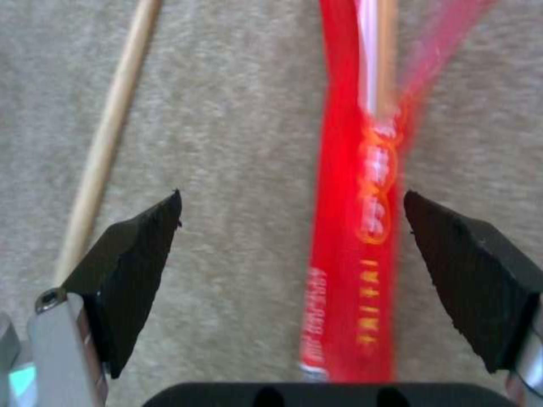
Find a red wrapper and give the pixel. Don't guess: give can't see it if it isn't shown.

351,226

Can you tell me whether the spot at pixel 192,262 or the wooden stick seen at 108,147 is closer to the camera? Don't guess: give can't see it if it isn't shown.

spot at pixel 192,262

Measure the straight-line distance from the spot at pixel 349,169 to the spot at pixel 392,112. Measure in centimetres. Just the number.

3.0

